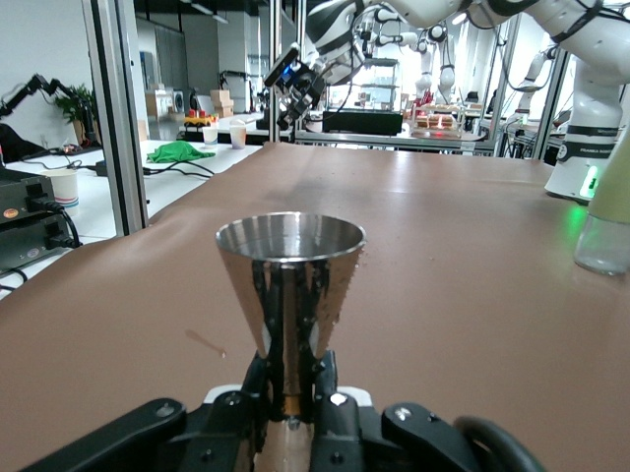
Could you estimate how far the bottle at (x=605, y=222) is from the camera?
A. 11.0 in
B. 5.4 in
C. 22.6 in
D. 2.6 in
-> C. 22.6 in
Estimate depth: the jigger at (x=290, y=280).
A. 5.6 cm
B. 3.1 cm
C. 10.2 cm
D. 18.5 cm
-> C. 10.2 cm
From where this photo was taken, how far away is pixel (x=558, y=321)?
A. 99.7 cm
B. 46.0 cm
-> B. 46.0 cm
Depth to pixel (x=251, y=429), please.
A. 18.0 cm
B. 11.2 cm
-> B. 11.2 cm
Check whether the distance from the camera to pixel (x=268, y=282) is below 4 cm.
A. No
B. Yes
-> A. No
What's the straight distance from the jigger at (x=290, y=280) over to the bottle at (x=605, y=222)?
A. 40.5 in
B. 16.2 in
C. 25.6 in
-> C. 25.6 in
